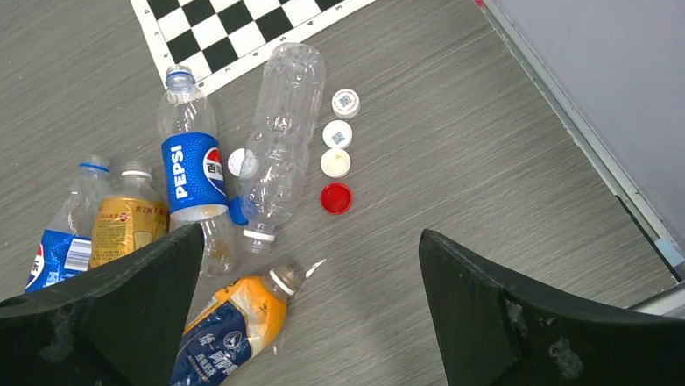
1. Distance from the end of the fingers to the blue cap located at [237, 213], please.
about 10.3 inches
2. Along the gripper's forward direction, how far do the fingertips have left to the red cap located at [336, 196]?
about 6.4 inches
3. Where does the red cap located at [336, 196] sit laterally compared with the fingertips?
0.9 inches to the right
